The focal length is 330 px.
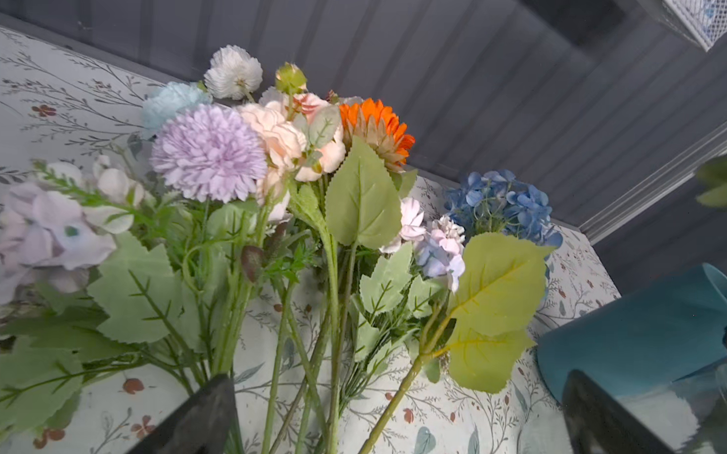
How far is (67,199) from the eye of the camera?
0.18 metres

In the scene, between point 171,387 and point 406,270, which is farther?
point 406,270

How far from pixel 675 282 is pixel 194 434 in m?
0.42

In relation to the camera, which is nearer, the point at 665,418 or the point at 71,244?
the point at 71,244

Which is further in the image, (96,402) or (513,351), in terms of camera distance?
(513,351)

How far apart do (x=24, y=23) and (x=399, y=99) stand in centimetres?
43.5

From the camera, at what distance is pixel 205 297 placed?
0.740 ft

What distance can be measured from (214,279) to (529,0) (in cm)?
46.3

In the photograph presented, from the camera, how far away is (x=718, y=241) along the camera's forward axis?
567 millimetres

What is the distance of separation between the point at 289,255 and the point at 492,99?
15.61 inches

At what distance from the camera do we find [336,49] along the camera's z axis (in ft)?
1.42

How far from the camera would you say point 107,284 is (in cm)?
18.5

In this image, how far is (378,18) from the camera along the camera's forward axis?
0.40 meters

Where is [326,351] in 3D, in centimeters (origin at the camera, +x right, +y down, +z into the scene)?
(-3.1, 10.6, 32.0)

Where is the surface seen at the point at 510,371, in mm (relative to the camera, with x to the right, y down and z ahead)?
(164, 149, 365)

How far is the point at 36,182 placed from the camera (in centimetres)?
17.7

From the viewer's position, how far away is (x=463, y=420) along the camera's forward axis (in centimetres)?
34.2

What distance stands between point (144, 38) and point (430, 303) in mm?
443

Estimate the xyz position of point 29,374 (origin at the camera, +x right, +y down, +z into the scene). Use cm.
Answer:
(-16.6, 6.8, 19.1)

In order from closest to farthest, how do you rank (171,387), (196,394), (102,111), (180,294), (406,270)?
(196,394), (180,294), (171,387), (406,270), (102,111)

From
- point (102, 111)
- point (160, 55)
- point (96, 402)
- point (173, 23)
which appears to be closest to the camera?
point (96, 402)

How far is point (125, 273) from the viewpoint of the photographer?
0.624 feet

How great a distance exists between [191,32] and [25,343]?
353 millimetres
